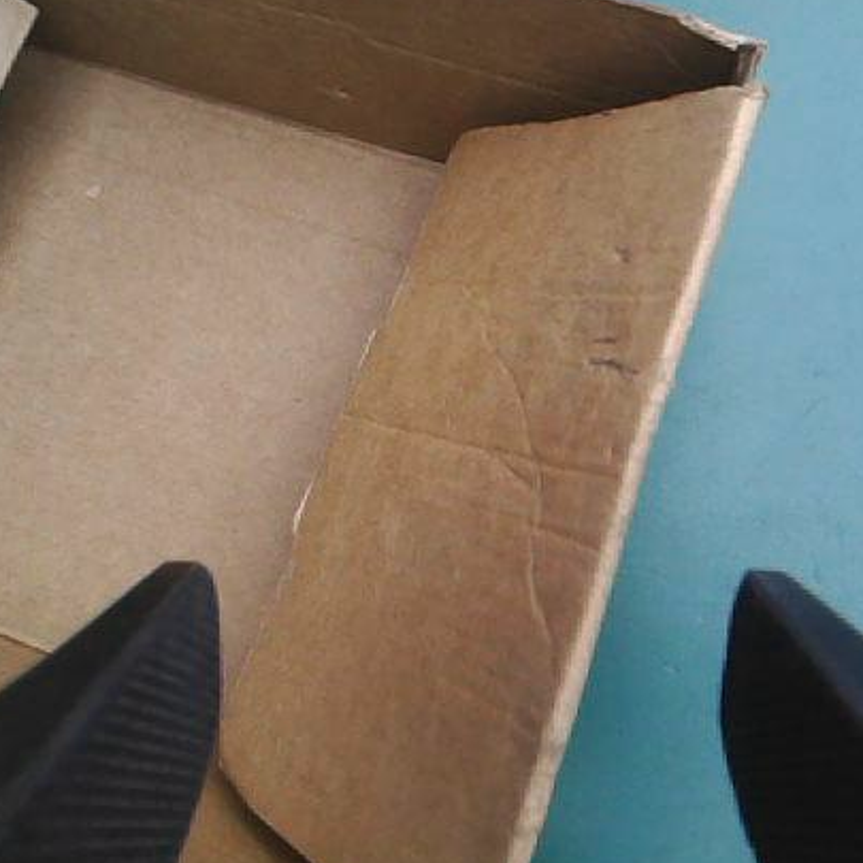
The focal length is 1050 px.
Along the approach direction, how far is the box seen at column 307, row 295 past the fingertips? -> 0.207 m
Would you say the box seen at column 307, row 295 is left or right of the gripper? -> Left
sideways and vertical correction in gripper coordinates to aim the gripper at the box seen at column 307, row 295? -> 0.049 m to the left, 0.022 m down
